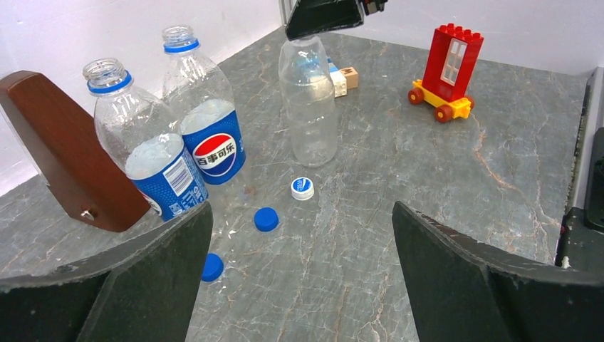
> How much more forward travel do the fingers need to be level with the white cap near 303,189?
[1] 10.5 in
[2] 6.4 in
[2]
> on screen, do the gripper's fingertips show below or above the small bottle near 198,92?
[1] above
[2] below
[2]
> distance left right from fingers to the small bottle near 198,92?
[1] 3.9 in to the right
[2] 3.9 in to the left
[2]
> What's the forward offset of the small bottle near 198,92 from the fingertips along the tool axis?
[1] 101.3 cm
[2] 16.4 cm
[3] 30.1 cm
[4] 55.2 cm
[2]
